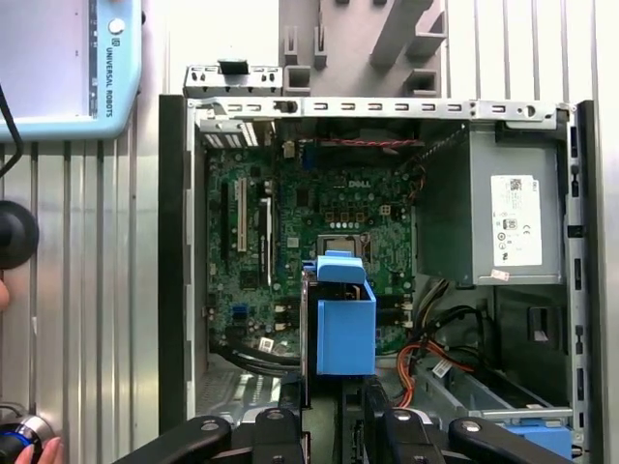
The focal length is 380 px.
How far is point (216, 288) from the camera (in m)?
0.450
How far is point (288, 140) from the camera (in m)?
0.419
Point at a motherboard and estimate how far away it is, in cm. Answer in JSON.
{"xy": [272, 239], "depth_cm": 38.6}
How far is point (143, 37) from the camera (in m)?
0.473
